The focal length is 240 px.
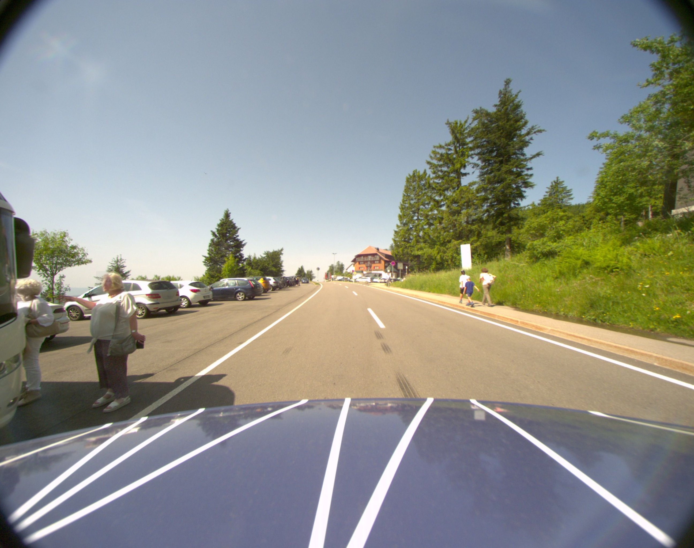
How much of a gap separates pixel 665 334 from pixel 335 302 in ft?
40.5

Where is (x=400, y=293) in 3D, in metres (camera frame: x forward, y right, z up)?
(20.61, 4.37, -1.45)

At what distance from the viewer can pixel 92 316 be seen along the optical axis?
3.06m

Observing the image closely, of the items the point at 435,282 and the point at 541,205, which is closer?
the point at 435,282

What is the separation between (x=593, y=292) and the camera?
26.4 ft

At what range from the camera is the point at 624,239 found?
9.26 metres

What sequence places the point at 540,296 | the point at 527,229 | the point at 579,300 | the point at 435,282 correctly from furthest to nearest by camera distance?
the point at 435,282 → the point at 527,229 → the point at 540,296 → the point at 579,300

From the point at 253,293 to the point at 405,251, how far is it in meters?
27.2

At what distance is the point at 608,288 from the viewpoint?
309 inches

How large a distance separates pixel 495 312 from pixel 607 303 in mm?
3027

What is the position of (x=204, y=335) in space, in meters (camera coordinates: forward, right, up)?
(7.31, -4.33, -1.76)

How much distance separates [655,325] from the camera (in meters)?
5.96

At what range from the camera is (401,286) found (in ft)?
95.4

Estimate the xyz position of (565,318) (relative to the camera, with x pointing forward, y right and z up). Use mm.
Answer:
(8139, 7260, -1401)

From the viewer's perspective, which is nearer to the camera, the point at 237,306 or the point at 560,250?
the point at 560,250

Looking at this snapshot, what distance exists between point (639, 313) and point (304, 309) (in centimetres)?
1135

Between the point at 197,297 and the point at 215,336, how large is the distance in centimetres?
714

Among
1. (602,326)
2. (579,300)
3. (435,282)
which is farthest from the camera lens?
(435,282)

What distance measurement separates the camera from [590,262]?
357 inches

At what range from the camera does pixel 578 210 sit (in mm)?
70555

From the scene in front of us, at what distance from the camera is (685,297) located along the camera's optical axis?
6.18 m

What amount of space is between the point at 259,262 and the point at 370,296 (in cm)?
4894

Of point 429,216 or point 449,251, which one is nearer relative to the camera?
point 449,251
